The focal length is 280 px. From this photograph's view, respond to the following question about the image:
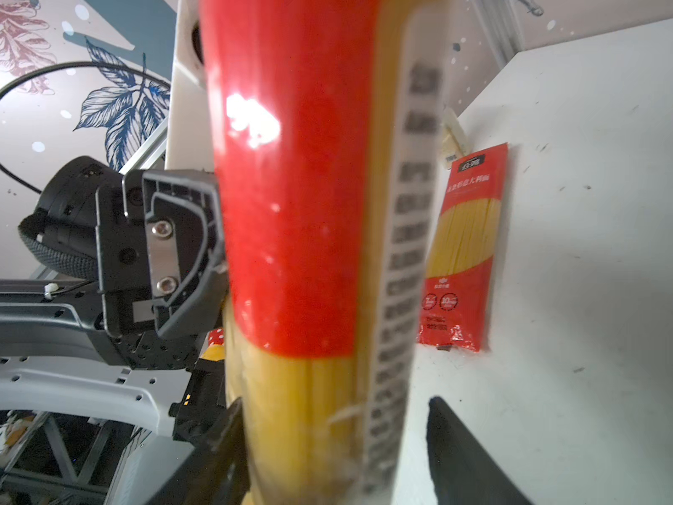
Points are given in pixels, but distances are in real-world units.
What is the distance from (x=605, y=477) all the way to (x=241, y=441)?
25.0 centimetres

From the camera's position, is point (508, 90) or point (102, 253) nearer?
point (102, 253)

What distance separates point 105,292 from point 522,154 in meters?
0.480

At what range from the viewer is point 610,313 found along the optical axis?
0.756ft

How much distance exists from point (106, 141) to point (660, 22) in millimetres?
850

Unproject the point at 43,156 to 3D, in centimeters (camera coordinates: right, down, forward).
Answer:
(-49.0, -15.1, 47.9)

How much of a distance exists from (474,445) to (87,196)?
0.229 meters

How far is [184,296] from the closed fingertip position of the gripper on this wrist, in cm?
6.5

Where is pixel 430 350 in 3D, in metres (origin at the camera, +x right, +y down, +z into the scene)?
(0.109, 0.106, 0.327)

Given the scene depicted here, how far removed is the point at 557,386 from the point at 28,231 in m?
0.387

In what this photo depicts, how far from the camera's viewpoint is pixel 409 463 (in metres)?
0.275

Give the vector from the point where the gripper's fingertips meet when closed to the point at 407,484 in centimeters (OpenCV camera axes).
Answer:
(6.6, 15.4, 17.1)

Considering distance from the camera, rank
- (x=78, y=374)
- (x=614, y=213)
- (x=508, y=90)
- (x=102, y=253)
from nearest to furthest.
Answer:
(x=102, y=253), (x=614, y=213), (x=78, y=374), (x=508, y=90)

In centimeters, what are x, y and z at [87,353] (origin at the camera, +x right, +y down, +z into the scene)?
(-20.8, 7.9, 24.1)

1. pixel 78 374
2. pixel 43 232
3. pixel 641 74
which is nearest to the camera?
pixel 43 232

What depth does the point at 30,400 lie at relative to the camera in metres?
0.282

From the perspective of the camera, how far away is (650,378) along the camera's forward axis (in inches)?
7.76

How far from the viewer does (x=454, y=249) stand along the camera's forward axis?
1.154 feet

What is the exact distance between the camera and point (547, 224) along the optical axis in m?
0.314

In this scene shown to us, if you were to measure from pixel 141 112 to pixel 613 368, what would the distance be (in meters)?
0.687

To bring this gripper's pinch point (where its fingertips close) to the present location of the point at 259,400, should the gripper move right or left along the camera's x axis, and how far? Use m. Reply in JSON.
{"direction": "left", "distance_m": 0.019}

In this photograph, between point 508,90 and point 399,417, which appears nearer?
point 399,417

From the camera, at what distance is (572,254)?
0.910 ft

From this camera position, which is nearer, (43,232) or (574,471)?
(43,232)

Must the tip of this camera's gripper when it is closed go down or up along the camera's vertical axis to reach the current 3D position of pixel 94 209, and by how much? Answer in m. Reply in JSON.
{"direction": "up", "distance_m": 0.074}

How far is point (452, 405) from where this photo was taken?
10.93 inches

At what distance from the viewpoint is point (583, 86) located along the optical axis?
0.395m
